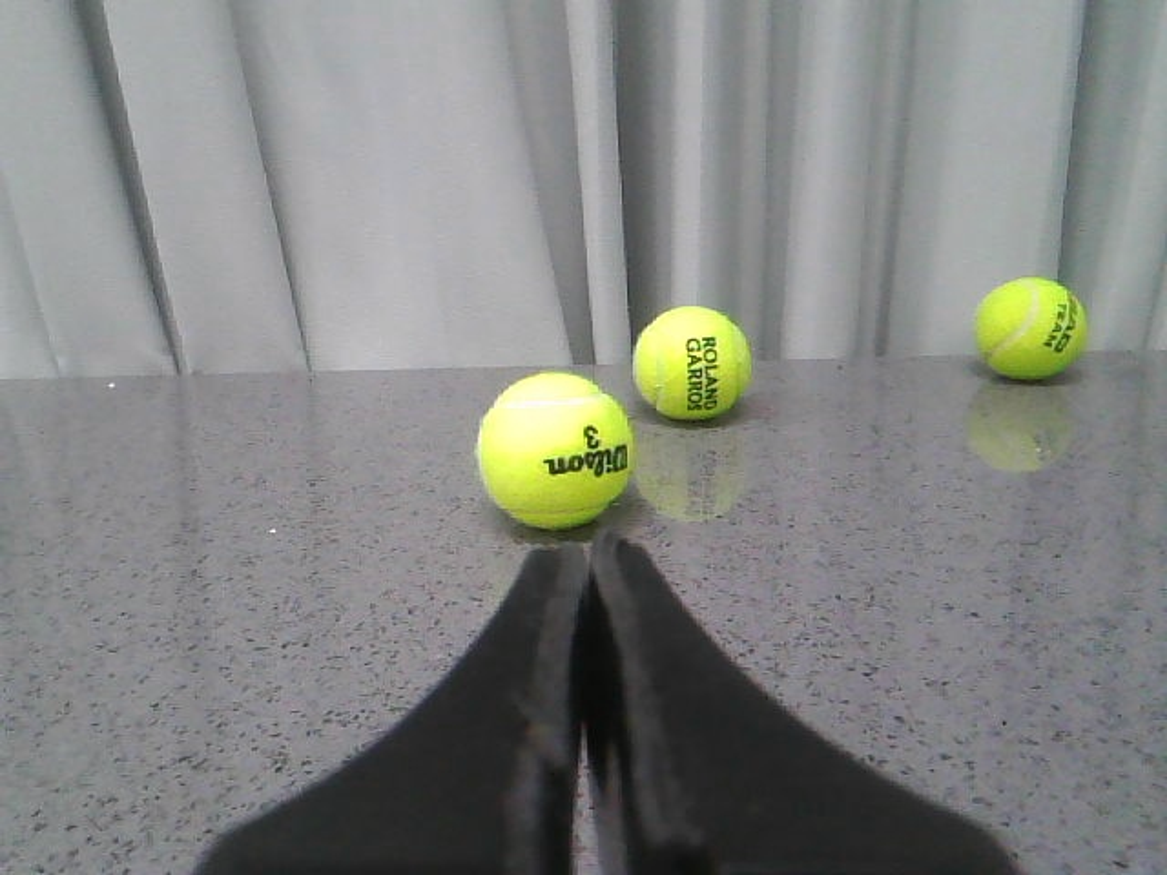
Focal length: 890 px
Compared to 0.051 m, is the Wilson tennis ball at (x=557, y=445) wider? Yes
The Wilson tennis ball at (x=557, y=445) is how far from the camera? 363 mm
